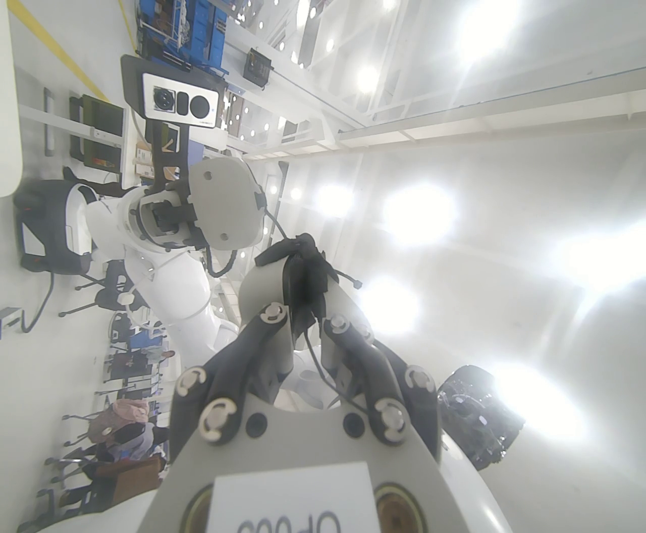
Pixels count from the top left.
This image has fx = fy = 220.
<question>Relative to the camera, is pixel column 451, row 168 farther off than pixel column 235, row 88?</question>
<answer>No</answer>
<question>From this vantage point, how far off is pixel column 441, row 83? I need it in metres. Tell me briefly.</question>
<answer>About 4.10 m.</answer>
<question>Pixel column 558, row 190: less than 6 m from camera?</question>
<answer>Yes</answer>
<question>What distance separates pixel column 476, row 41 from the camera? I need it in metres. Tell me briefly.</question>
<answer>Close to 3.67 m.</answer>
<question>What's the z-distance of pixel column 223, row 42 from the camera? I need it in metres. Tell me briefly.</question>
<answer>Looks like 4.38 m.</answer>
<question>So how far away from us is pixel column 474, row 312 in this picture? I need it in metres. Tell me briefly.</question>
<answer>3.82 m from the camera.</answer>
<question>Next, the distance between pixel column 476, row 41 and pixel column 451, row 168. I need it in metres. Answer in a sentence.</question>
<answer>My estimate is 1.91 m.</answer>
